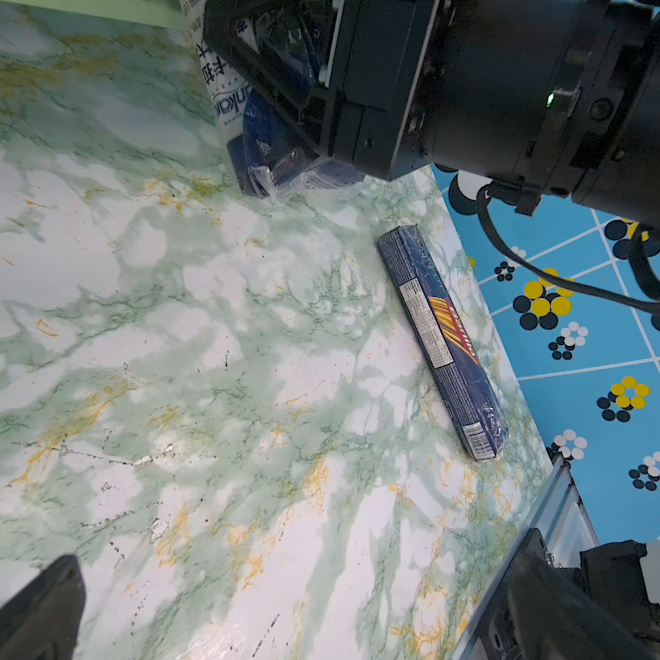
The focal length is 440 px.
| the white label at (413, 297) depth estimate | 50.8 cm |
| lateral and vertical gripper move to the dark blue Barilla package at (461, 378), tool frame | 19.4 cm to the right, 17.9 cm down |
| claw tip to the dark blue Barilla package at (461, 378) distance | 44.0 cm |
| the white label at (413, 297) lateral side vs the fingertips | right |
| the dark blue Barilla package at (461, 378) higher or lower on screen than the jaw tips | higher |
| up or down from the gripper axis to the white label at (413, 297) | down |
